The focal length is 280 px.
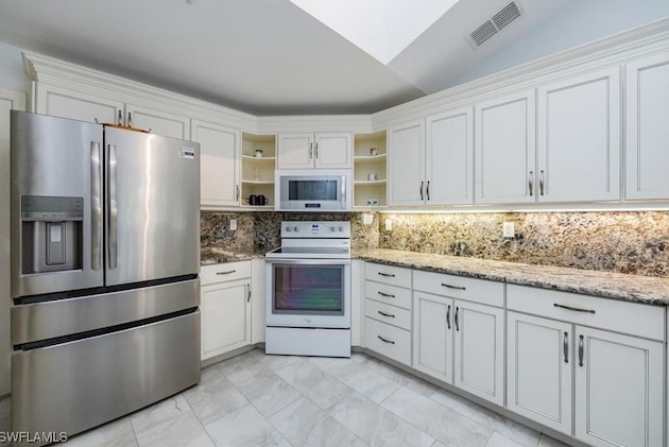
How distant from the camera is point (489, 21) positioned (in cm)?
202

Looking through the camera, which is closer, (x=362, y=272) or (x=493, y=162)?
(x=493, y=162)

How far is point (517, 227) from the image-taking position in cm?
224

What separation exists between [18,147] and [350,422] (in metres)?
2.42

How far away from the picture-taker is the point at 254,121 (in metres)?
2.95

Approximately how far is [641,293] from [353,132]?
237 centimetres

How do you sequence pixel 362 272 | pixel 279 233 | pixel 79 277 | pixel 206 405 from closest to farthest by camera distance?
pixel 79 277 → pixel 206 405 → pixel 362 272 → pixel 279 233

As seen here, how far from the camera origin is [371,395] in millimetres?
2039

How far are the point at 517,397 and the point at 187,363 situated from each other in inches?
87.5

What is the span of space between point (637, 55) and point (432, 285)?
1.75 m

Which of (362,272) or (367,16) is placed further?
(362,272)

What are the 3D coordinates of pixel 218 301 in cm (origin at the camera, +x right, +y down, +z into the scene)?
(-101, 68, 246)

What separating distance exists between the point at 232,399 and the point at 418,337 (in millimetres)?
1446

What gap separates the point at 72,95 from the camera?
6.35 feet

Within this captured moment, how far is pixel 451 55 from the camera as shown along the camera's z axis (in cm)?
229

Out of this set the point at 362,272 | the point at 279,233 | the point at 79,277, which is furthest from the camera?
the point at 279,233

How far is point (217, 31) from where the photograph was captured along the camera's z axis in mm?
1816

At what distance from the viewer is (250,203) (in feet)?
10.0

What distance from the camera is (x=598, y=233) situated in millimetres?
1879

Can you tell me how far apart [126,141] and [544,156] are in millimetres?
2688

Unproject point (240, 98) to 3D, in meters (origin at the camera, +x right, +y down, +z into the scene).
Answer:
(-0.93, -1.24, 2.81)

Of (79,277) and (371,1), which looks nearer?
(79,277)

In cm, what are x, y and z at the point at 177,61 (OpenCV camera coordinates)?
(-119, -123, 215)
